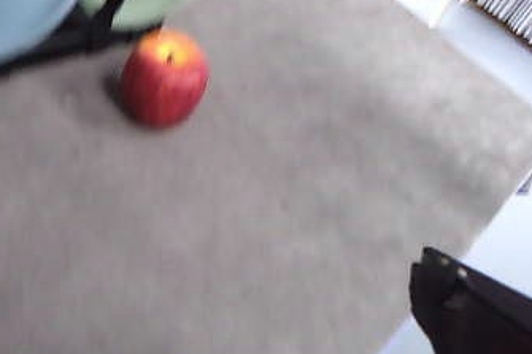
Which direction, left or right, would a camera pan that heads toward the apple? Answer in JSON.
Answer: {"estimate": "left"}
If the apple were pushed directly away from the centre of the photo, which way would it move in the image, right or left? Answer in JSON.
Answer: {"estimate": "left"}
